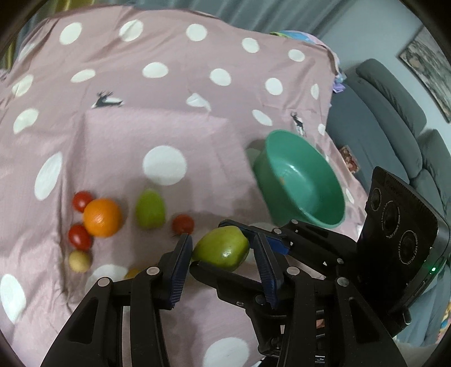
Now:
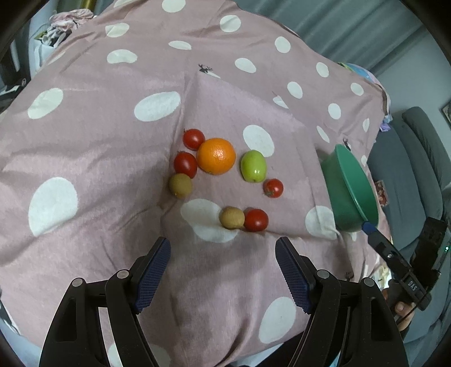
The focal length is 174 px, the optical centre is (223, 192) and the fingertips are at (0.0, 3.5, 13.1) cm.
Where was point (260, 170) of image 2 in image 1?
[154, 215]
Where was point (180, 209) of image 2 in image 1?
[85, 284]
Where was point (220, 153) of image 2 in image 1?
[99, 218]
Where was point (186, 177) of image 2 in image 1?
[80, 253]
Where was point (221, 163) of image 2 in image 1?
[104, 228]
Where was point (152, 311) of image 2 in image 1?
out of view
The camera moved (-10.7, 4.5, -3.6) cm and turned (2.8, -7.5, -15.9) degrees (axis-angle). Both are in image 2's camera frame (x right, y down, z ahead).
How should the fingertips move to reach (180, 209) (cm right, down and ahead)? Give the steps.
Match in image 1: (85, 284)
Lens distortion: too large to triangulate
Depth: about 16.9 cm
Right of the camera = (x - centre x) * depth / focal length = (180 - 223) * 16.9 / 174 = -4.2 cm
Down from the camera = (y - centre y) * depth / focal length = (209 - 192) * 16.9 / 174 = 1.7 cm
From the fingertips = (right, down, depth) - fingertips = (-4.2, 1.7, 16.9) - (0.0, 3.5, 13.1) = (-4.2, -1.8, 3.8) cm
Between the fingers? no
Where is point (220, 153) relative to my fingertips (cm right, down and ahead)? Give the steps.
Match in image 1: (99, 218)
Lens distortion: too large to triangulate
Depth: about 19.1 cm
Right of the camera = (x - centre x) * depth / focal length = (220 - 223) * 19.1 / 174 = -0.3 cm
Down from the camera = (y - centre y) * depth / focal length = (153 - 192) * 19.1 / 174 = -4.3 cm
From the fingertips = (right, down, depth) - fingertips = (-0.3, -4.3, 19.1) - (0.0, 3.5, 13.1) = (-0.3, -7.8, 6.0) cm
Between the fingers? no
